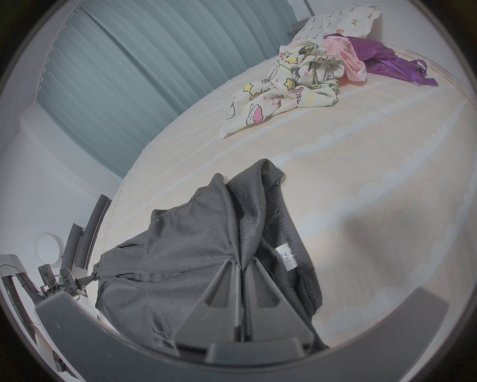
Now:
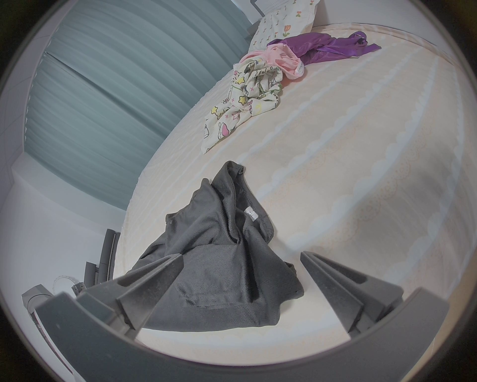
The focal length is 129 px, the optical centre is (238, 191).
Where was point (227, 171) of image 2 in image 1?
[259, 175]
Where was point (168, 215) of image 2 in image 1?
[155, 211]
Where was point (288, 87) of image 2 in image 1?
[346, 88]
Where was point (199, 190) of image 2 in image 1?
[206, 188]
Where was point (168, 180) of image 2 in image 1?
[170, 161]
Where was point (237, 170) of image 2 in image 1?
[275, 177]
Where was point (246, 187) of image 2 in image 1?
[284, 208]
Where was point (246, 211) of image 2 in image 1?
[279, 250]
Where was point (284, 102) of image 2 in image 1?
[343, 102]
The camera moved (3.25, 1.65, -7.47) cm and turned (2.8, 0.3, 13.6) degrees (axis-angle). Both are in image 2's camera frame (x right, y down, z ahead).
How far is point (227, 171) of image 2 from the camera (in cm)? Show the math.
Match in image 1: (259, 175)
Lens distortion: small
Corrected for the turn = (259, 175) rotated by (-2.8, -0.3, -13.6) degrees = (255, 177)
Parallax in x = 255 - 227 = 28 px
Pixels from centre = 255 - 238 = 17 px
Depth = (focal length * move right - pixels from centre * move ahead) / parallax = (129 * 3.25 - 17 * (-7.47)) / 28 = (419.25 - (-126.99)) / 28 = 546.24 / 28 = 19.5 cm
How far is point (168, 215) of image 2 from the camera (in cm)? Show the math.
Match in image 1: (155, 211)
Lens distortion: too large to triangulate
Depth by eye: about 24.0 cm
